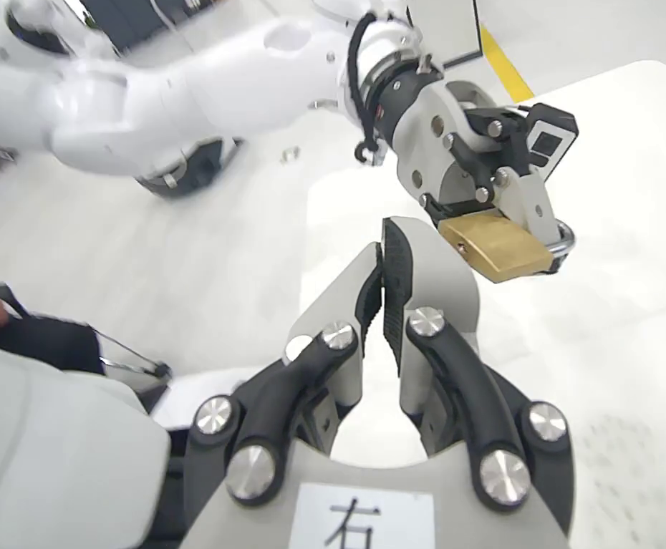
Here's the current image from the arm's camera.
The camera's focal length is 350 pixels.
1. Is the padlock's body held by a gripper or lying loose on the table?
Held by a gripper
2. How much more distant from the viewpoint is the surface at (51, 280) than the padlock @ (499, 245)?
2643 mm farther.
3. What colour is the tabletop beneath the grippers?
White
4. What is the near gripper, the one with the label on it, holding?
Nothing
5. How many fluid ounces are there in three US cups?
There are 24 US fluid ounces in three US cups.
